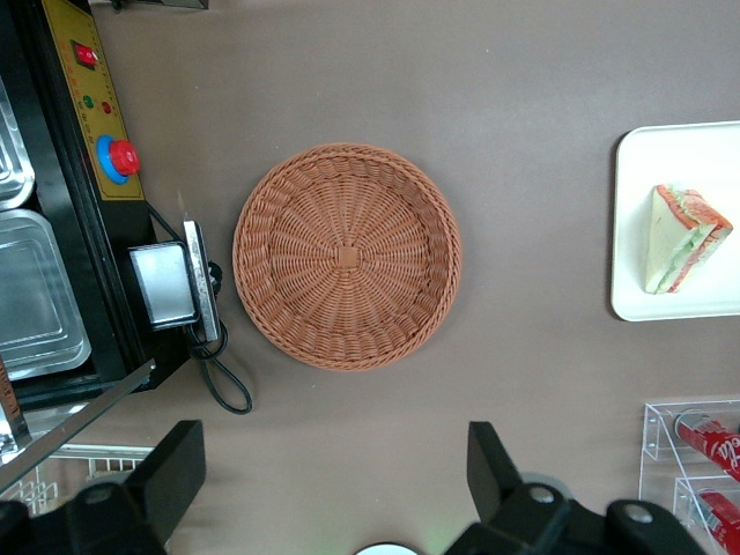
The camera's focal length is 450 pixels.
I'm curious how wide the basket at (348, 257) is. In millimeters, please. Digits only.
289
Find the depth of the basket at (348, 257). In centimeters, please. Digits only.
61.1
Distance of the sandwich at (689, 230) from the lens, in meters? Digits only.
0.517
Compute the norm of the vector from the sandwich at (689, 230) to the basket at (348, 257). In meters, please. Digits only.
0.413
